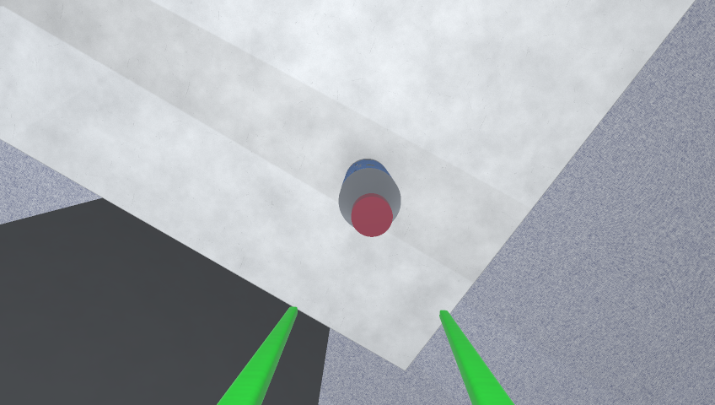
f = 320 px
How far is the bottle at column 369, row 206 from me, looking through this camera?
23.1 cm
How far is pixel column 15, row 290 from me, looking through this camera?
56.8 cm
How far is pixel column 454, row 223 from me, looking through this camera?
41.3 cm
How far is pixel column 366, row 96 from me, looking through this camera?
38.1 cm
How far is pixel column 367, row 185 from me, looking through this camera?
25.9 cm
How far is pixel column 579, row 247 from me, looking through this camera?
122.4 cm
